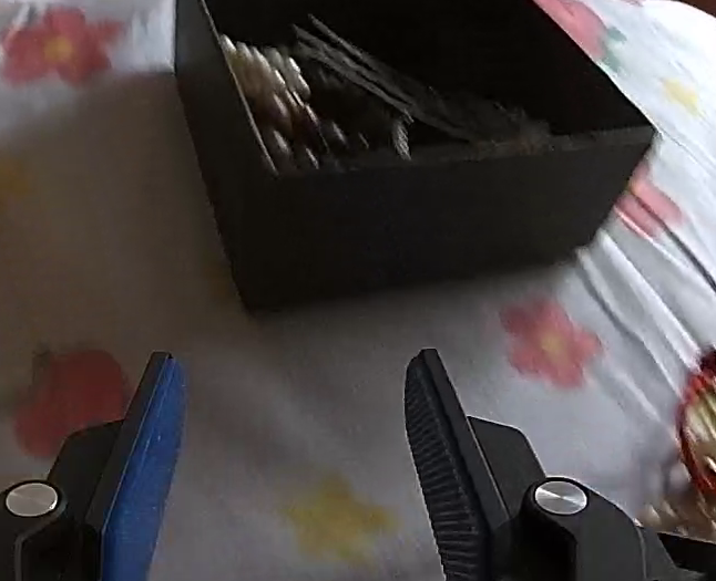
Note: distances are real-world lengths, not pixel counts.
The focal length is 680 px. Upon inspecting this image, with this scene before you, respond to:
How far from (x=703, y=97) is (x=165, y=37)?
0.964 ft

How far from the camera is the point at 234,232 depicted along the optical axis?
187 mm

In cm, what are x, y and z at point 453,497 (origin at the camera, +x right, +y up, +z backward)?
(1.3, -2.7, -8.5)

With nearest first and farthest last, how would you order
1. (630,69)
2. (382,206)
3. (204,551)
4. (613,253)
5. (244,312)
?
(204,551), (382,206), (244,312), (613,253), (630,69)

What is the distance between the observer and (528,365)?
205mm

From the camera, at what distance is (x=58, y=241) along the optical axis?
7.64 inches

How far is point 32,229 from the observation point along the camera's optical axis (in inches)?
7.67

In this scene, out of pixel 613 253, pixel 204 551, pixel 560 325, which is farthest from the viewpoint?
pixel 613 253

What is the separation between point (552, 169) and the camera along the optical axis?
0.612 feet

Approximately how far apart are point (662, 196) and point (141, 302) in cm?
21.8

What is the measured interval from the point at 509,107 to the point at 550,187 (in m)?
0.069

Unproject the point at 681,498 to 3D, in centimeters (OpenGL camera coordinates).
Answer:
(9.7, -6.5, -18.3)

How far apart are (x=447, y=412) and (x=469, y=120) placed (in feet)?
0.535

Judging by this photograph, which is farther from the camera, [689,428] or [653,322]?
[653,322]

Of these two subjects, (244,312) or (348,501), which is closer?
(348,501)

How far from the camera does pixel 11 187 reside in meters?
0.202

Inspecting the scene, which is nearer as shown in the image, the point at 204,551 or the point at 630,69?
the point at 204,551

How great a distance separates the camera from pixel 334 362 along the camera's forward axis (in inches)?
7.52

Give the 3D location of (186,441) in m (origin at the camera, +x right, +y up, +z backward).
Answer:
(-0.043, -0.039, -0.167)

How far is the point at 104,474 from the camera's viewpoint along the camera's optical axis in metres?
0.081

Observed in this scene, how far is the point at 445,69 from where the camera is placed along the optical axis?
0.275 metres

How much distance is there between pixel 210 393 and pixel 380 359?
0.049m

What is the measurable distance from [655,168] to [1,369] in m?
0.272
